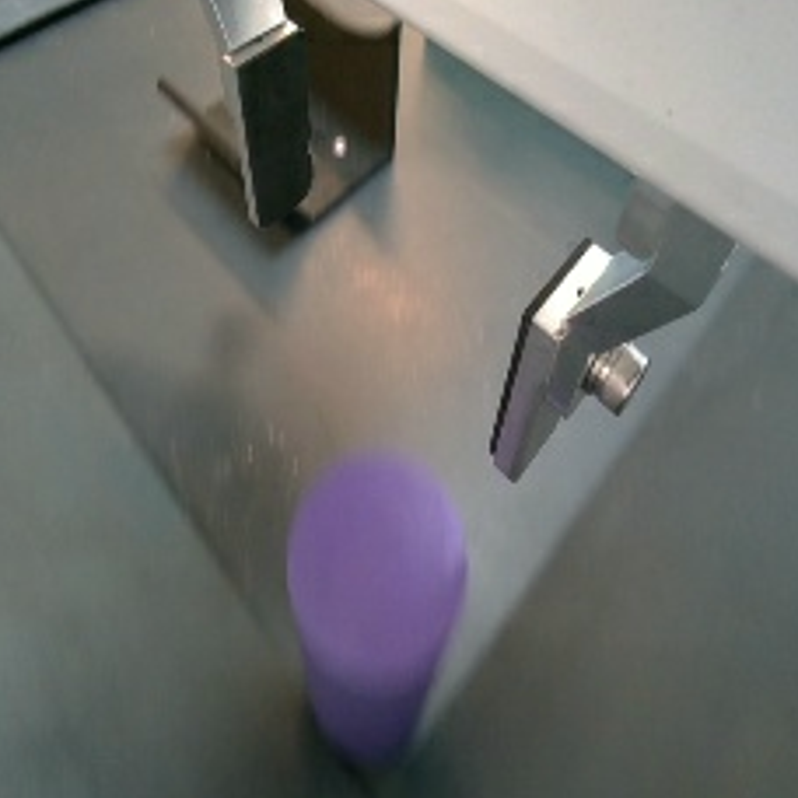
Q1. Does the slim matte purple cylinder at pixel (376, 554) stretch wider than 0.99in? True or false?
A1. True.

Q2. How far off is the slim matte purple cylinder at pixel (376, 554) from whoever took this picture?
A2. 15.0cm.

